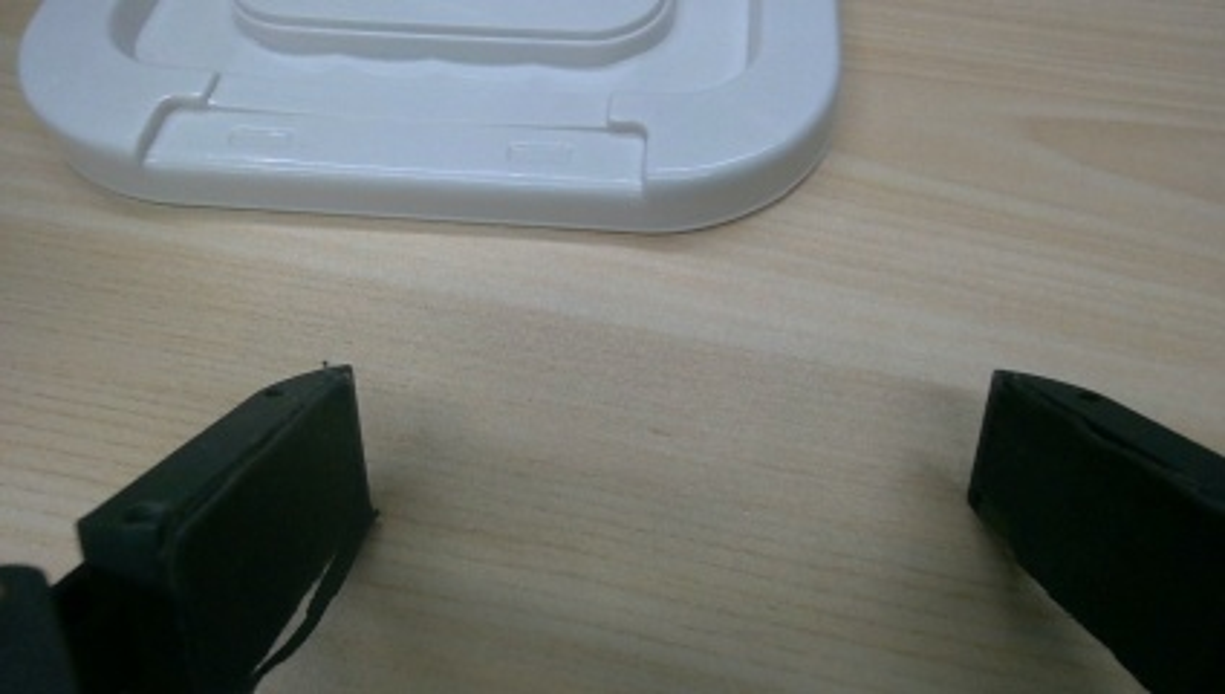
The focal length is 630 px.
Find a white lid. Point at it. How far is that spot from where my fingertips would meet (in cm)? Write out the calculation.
Where the fingertips would meet: at (661, 383), depth: about 11.2 cm
White lid: at (628, 114), depth: about 11.8 cm
Ahead = object depth - fingertip depth = 11.8 - 11.2 = 0.6 cm
Right of the fingertips: about -0.6 cm
Down from the fingertips: about -5.0 cm
Total distance = sqrt(ahead^2 + right^2 + down^2) = sqrt(0.6^2 + (-0.6)^2 + (-5.0)^2) = 5.1 cm
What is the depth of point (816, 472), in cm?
10.0
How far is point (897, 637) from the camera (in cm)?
8.9
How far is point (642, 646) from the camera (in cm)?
8.8
